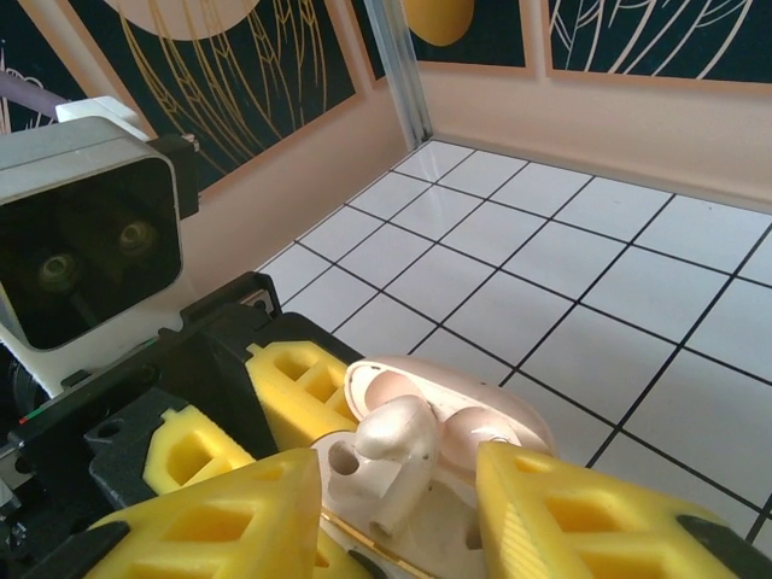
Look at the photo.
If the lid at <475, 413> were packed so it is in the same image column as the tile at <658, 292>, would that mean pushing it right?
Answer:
yes
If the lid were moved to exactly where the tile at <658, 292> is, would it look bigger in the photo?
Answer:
no
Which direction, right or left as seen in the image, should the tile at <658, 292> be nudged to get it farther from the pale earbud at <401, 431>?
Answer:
right
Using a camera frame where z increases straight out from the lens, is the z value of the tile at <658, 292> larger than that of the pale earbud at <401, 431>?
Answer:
yes
